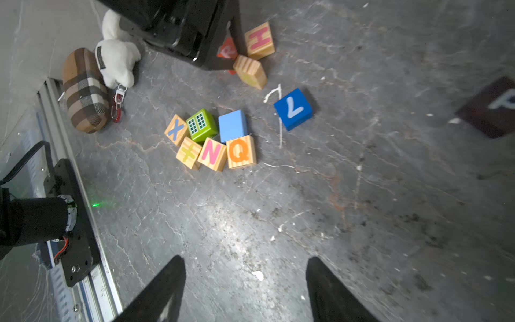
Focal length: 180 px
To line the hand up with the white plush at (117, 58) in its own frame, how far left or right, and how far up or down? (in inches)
The sideways and vertical offset from the gripper's axis to the white plush at (117, 58) is 7.9in to the left and 3.8in up.
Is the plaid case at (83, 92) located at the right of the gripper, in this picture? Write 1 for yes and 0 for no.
0
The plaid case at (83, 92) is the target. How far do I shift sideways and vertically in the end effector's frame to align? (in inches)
The sideways and vertical offset from the gripper's axis to the plaid case at (83, 92) is 10.5in to the left and 2.0in up.
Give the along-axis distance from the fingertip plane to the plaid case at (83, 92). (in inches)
It's 9.5in.
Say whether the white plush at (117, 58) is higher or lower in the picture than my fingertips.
In the picture, the white plush at (117, 58) appears higher than the fingertips.
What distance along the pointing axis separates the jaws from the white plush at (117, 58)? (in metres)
Around 0.243m forward.
